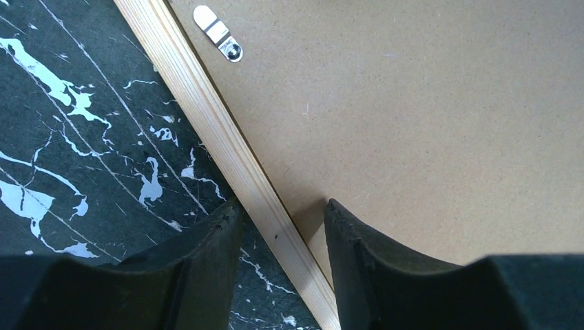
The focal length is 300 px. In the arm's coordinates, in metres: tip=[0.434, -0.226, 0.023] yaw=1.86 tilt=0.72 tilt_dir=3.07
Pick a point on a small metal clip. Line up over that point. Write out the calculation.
Small metal clip: pixel (209, 23)
Where the gripper would land: (281, 203)
Offset right in the picture ≈ -0.031 m
Offset up in the picture ≈ 0.081 m
Picture right, in the arm's axes = (cos(yaw), sin(yaw)) = (cos(1.86), sin(1.86)) = (-0.285, 0.958)
Picture up, in the arm's axes = (-sin(yaw), cos(yaw)) = (-0.958, -0.285)
Move = offset right × picture right + offset up × picture up = -0.031 × (-0.285, 0.958) + 0.081 × (-0.958, -0.285) = (-0.069, -0.053) m
Goal = tip + move = (0.434, -0.226) + (-0.069, -0.053) = (0.365, -0.279) m
Length of the move = √((-0.069)² + (-0.053)²) = 0.087 m
Already lined up (within 0.02 m)? 0.087 ≥ 0.02, so no
